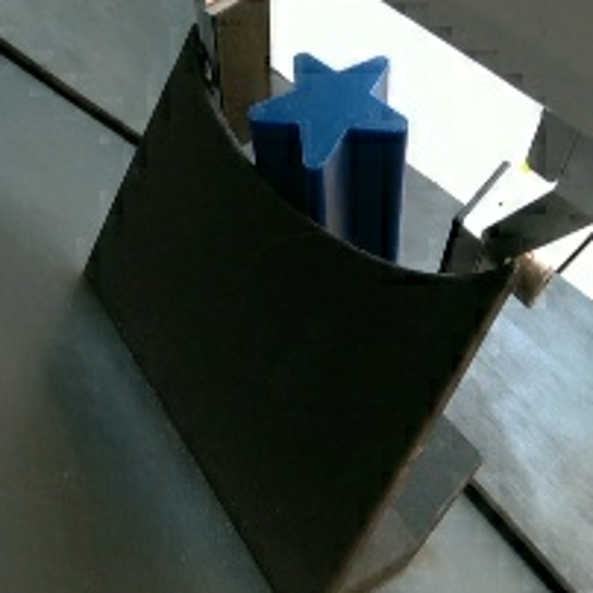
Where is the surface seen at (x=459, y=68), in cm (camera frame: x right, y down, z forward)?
(21.0, -22.0, 59.2)

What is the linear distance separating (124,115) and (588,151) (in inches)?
16.15

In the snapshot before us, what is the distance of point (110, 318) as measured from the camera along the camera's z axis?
152 millimetres

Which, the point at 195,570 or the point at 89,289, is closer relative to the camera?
the point at 195,570

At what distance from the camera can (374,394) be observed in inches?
3.97

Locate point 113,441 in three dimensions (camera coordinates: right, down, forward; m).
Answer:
(-0.043, 0.025, 0.107)

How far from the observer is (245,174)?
0.130m

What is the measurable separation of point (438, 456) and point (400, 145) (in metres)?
0.101

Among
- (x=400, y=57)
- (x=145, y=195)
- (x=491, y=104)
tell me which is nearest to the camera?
(x=145, y=195)

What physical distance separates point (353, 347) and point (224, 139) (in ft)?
0.208

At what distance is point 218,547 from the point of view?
104 mm

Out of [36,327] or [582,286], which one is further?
[582,286]

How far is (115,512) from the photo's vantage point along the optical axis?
9.1 cm

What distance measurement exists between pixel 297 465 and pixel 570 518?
0.254 meters

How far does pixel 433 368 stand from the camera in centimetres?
9.5

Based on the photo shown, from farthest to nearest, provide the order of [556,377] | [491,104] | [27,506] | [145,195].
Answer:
[491,104]
[556,377]
[145,195]
[27,506]

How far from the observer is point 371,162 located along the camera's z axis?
4.98 inches

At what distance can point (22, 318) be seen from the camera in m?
0.119

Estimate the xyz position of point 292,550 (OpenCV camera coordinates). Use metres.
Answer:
(-0.001, 0.044, 0.105)

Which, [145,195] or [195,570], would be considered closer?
[195,570]

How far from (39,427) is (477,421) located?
0.290 meters

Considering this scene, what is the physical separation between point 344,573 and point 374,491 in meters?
0.017

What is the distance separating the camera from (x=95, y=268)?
161 millimetres
